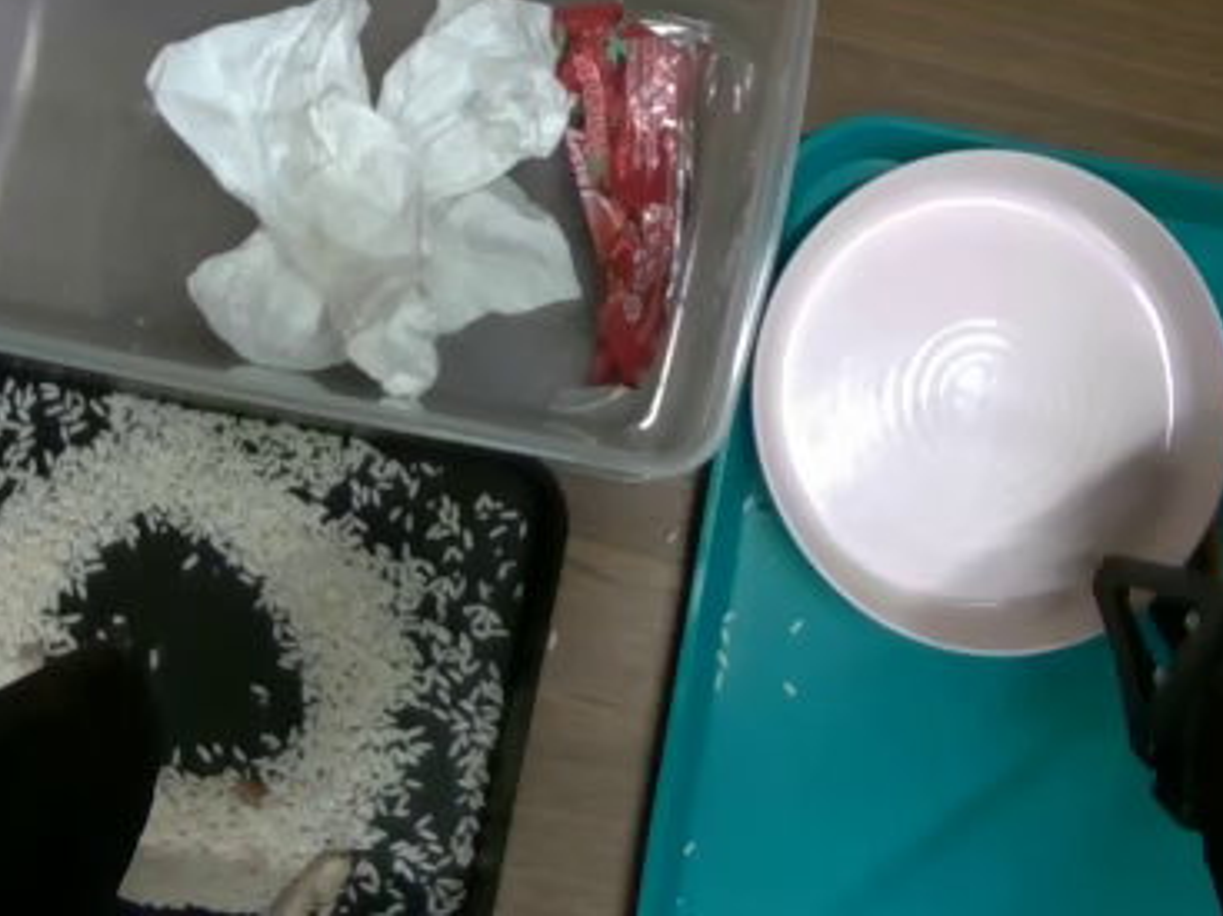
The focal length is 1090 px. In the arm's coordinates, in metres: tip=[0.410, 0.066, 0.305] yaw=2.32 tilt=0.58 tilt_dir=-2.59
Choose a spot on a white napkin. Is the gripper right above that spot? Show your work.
White napkin: pixel (398, 248)
Spot straight below the gripper: (566, 508)
Gap right in the picture: about -0.059 m
Gap up in the picture: about 0.088 m
Picture right, in the arm's axes = (cos(yaw), sin(yaw)) = (cos(2.32), sin(2.32)) = (-0.681, 0.732)
Picture up, in the arm's axes = (-sin(yaw), cos(yaw)) = (-0.732, -0.681)
Move = gap right * picture right + gap up * picture up = -0.059 * (-0.681, 0.732) + 0.088 * (-0.732, -0.681) = (-0.024, -0.103) m
New position = tip + move = (0.410, 0.066) + (-0.024, -0.103) = (0.386, -0.037) m
Distance to move = sqrt((-0.024)^2 + (-0.103)^2) = 0.106 m
Lined up (within 0.02 m)? 0.106 >= 0.02, so no
